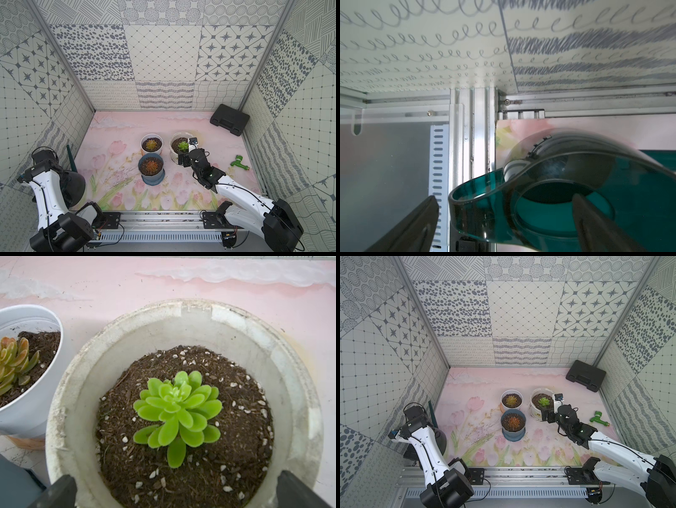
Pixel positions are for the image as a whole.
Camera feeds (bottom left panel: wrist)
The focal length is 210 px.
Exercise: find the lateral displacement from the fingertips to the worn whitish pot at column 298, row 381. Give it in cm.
7.6 cm to the right
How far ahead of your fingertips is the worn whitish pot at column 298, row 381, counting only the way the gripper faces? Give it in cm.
5.0 cm
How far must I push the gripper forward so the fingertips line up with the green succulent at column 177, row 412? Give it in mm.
54 mm
